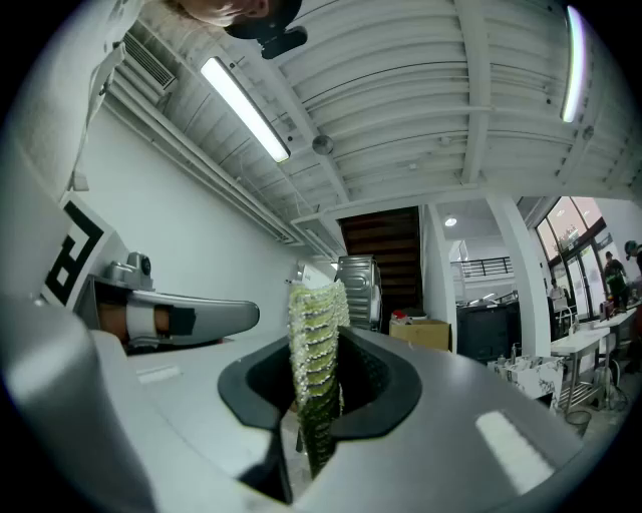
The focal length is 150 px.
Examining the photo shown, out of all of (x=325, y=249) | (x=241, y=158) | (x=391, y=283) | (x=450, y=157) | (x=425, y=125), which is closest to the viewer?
(x=425, y=125)

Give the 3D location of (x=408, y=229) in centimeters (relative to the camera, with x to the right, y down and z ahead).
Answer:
(133.9, -35.4, 222.3)

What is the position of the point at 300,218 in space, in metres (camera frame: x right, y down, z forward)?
(-0.394, -0.542, 2.417)

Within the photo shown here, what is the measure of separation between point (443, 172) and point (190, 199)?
11.061 feet

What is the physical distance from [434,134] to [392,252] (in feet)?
6.315

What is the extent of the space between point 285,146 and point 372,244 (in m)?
2.056

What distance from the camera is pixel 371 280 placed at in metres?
1.761

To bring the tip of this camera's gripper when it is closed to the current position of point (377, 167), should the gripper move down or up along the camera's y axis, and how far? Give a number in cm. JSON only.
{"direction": "up", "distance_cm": 111.5}

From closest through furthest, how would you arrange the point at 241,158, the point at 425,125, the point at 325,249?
1. the point at 425,125
2. the point at 241,158
3. the point at 325,249

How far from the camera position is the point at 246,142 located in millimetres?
1533

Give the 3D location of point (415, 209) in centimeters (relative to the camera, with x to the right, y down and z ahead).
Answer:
(134.6, -62.5, 200.3)

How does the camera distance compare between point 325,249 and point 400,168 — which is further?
point 325,249

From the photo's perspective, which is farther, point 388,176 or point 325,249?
point 325,249

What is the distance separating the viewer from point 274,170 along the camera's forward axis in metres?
1.933

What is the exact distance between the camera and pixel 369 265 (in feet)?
6.074

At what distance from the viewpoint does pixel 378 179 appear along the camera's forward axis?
6.146ft

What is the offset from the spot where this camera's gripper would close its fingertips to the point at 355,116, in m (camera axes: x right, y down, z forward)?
(0.310, -1.385, 1.072)

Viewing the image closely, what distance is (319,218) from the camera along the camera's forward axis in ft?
8.000

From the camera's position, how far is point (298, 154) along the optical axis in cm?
167.3

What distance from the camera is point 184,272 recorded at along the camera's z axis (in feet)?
4.800

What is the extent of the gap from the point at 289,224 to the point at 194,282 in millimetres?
1833

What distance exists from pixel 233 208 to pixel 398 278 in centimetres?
327.7

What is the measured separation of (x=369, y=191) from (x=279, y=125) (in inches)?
55.50

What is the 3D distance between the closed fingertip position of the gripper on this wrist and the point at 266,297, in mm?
2877

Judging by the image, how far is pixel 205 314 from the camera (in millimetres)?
87

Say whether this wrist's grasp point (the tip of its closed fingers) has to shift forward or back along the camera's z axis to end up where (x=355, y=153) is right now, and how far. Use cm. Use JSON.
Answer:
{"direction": "forward", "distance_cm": 147.5}

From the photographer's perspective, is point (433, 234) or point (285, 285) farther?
point (285, 285)
